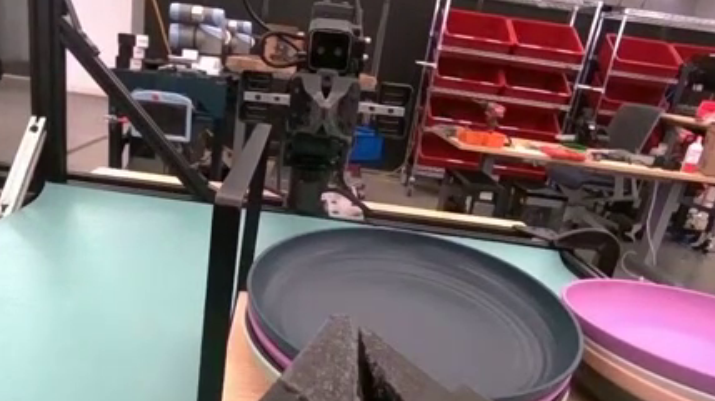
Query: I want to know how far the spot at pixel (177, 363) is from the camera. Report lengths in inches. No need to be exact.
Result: 15 inches
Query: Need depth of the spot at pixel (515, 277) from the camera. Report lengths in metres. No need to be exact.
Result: 0.37 metres
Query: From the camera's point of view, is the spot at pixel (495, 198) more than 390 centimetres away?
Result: Nope
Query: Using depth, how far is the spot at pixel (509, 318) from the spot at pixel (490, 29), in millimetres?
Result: 3840 millimetres
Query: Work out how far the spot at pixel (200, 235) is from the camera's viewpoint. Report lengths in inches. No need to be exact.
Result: 25 inches
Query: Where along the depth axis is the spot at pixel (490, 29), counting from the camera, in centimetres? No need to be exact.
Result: 390 centimetres
